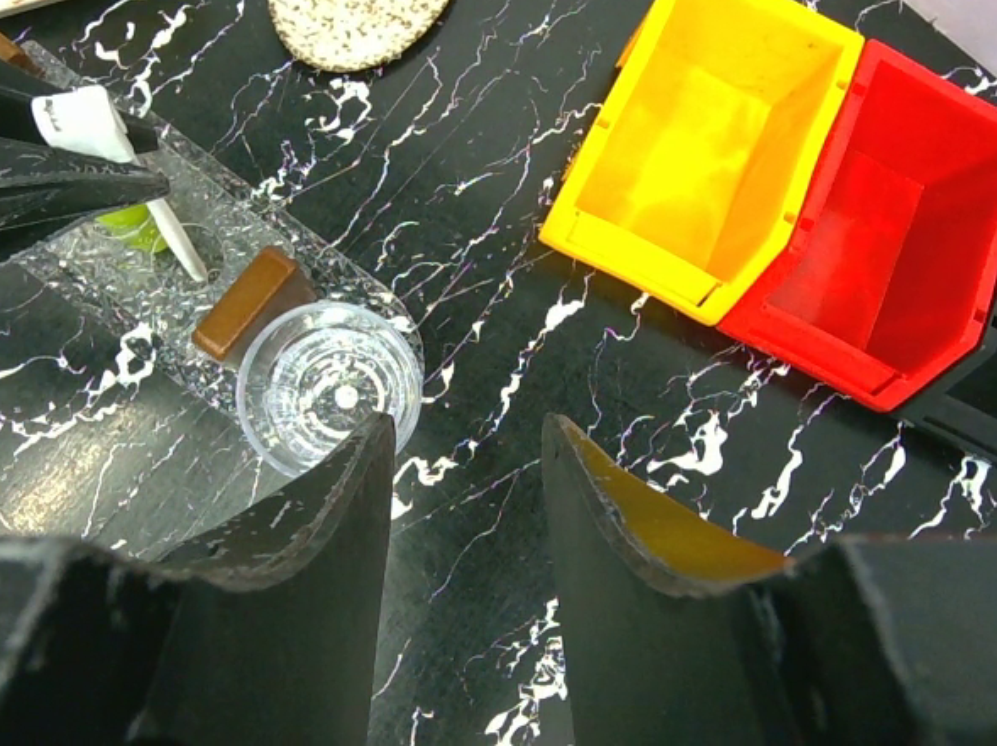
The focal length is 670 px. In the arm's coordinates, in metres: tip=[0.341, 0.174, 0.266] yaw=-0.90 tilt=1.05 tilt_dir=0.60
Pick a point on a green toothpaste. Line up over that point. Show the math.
Green toothpaste: pixel (139, 234)
Going straight down, the gripper lands at: (429, 454)
Gap right in the picture ≈ -0.152 m
Gap up in the picture ≈ 0.112 m
Picture right, in the arm's axes = (cos(yaw), sin(yaw)) = (cos(-0.90), sin(-0.90)) = (0.622, -0.783)
Picture up, in the arm's axes = (-sin(yaw), cos(yaw)) = (0.783, 0.622)
Move = gap right × picture right + gap up × picture up = -0.152 × (0.622, -0.783) + 0.112 × (0.783, 0.622) = (-0.007, 0.189) m
New position = tip + move = (0.341, 0.174) + (-0.007, 0.189) = (0.334, 0.363) m
Distance to move = √((-0.007)² + 0.189²) = 0.189 m
Lined up to begin with (within 0.02 m)? 0.189 ≥ 0.02, so no
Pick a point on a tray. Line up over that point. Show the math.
Tray: pixel (102, 288)
Going straight down, the gripper lands at: (429, 454)
Gap right in the picture ≈ -0.189 m
Gap up in the picture ≈ 0.095 m
Picture right, in the arm's axes = (cos(yaw), sin(yaw)) = (cos(-0.90), sin(-0.90)) = (0.622, -0.783)
Picture up, in the arm's axes = (-sin(yaw), cos(yaw)) = (0.783, 0.622)
Move = gap right × picture right + gap up × picture up = -0.189 × (0.622, -0.783) + 0.095 × (0.783, 0.622) = (-0.043, 0.207) m
New position = tip + move = (0.341, 0.174) + (-0.043, 0.207) = (0.298, 0.381) m
Distance to move = √((-0.043)² + 0.207²) = 0.211 m
Lined up to begin with (within 0.02 m)? 0.211 ≥ 0.02, so no
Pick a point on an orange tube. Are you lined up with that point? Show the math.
Orange tube: pixel (249, 305)
Going straight down, the gripper lands at: (429, 454)
Gap right in the picture ≈ -0.088 m
Gap up in the picture ≈ 0.068 m
Picture right, in the arm's axes = (cos(yaw), sin(yaw)) = (cos(-0.90), sin(-0.90)) = (0.622, -0.783)
Picture up, in the arm's axes = (-sin(yaw), cos(yaw)) = (0.783, 0.622)
Move = gap right × picture right + gap up × picture up = -0.088 × (0.622, -0.783) + 0.068 × (0.783, 0.622) = (-0.001, 0.111) m
New position = tip + move = (0.341, 0.174) + (-0.001, 0.111) = (0.340, 0.285) m
Distance to move = √((-0.001)² + 0.111²) = 0.111 m
Lined up (within 0.02 m)? 0.111 ≥ 0.02, so no
